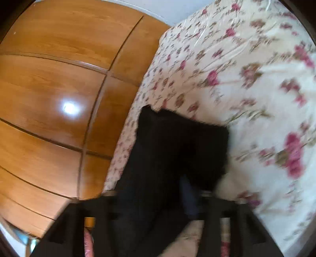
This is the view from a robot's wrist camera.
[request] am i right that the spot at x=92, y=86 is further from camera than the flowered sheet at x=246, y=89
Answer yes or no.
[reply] yes
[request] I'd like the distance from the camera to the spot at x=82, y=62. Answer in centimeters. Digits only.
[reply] 37.8
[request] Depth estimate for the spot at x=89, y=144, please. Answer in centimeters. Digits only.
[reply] 51.8
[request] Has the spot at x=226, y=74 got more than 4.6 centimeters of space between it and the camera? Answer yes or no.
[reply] yes
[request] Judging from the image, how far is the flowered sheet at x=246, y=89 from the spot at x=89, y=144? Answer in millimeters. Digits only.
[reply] 601
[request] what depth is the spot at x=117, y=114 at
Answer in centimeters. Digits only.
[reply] 52.8
